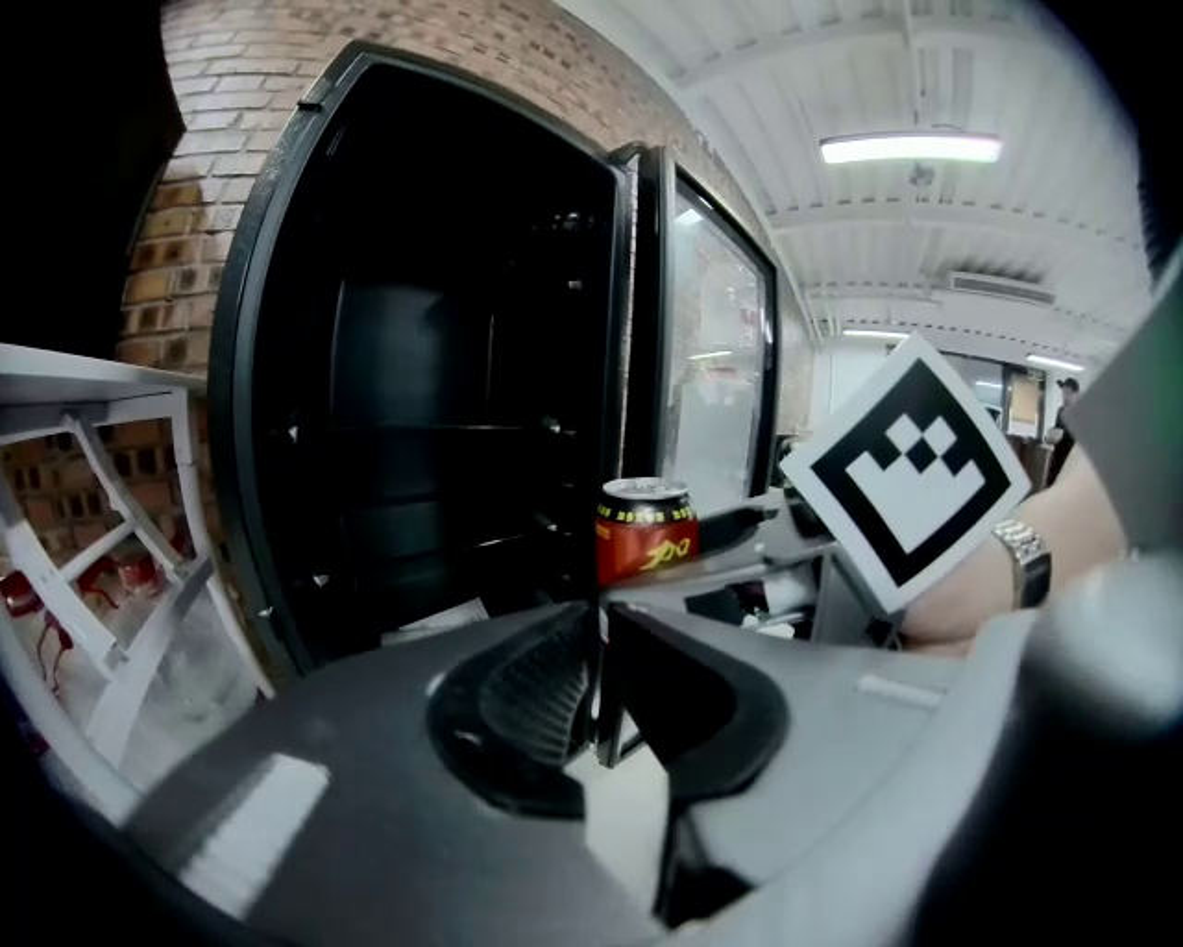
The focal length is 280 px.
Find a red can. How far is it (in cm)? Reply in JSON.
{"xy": [646, 531], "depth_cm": 14.5}
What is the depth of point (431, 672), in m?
0.048
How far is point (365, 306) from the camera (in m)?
0.338
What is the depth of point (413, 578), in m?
0.464
